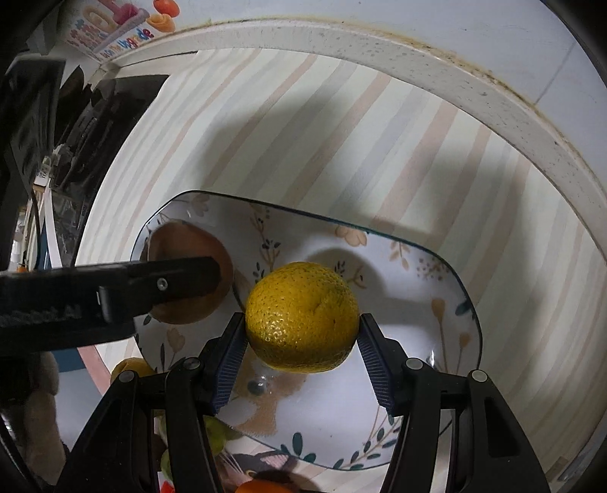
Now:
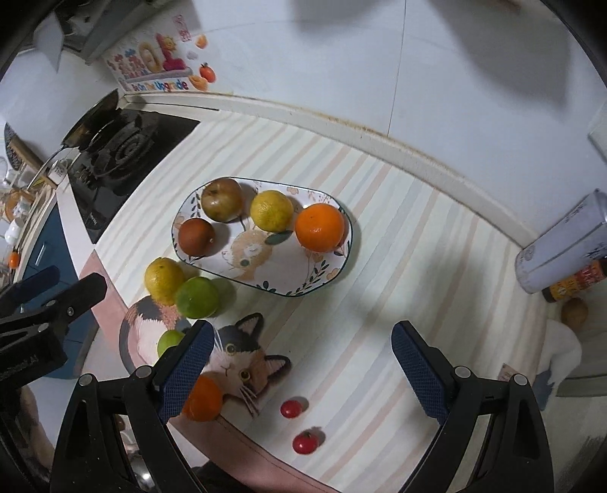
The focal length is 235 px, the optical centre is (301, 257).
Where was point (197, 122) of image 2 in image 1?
[166, 77]
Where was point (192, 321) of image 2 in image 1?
hidden
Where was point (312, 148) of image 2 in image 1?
[378, 101]
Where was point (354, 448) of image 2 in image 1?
out of view
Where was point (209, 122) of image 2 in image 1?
[181, 73]
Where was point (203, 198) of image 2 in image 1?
hidden
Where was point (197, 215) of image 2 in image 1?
hidden
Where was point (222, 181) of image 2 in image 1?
[166, 234]
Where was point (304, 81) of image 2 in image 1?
out of view
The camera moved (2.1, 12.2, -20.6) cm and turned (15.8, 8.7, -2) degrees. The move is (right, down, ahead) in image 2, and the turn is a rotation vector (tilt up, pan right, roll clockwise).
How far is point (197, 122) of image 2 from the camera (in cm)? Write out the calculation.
In image 1: (166, 77)
Lens distortion: too large to triangulate
Estimated depth ≈ 48.0 cm
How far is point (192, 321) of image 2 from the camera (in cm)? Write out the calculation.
In image 1: hidden, so can't triangulate
Estimated depth ≈ 30.2 cm
